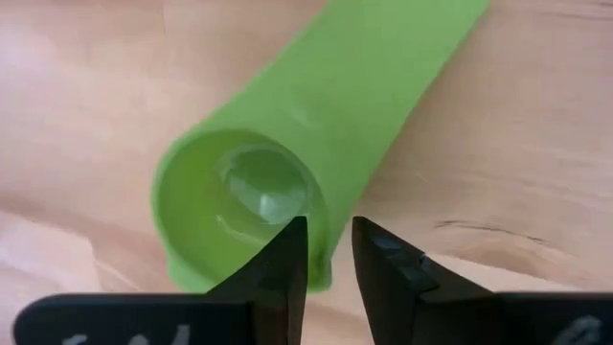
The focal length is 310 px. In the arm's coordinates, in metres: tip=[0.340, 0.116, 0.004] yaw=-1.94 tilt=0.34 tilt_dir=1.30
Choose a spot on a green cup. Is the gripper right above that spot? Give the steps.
Green cup: at (239, 192)
Spot straight below the gripper: (338, 216)
Offset right in the image ≈ -0.043 m
Offset up in the image ≈ 0.003 m
Image right, in the arm's axes = (cos(yaw), sin(yaw)) = (cos(-1.94), sin(-1.94)) = (-0.361, -0.933)
Image up, in the arm's axes = (-sin(yaw), cos(yaw)) = (0.933, -0.361)
Move = offset right * image right + offset up * image up = -0.043 * (-0.361, -0.933) + 0.003 * (0.933, -0.361) = (0.018, 0.039) m
Goal = tip + move = (0.340, 0.116) + (0.018, 0.039) = (0.358, 0.155) m
Distance to move = sqrt(0.018^2 + 0.039^2) = 0.043 m
Lined up (within 0.02 m)? 0.043 >= 0.02, so no
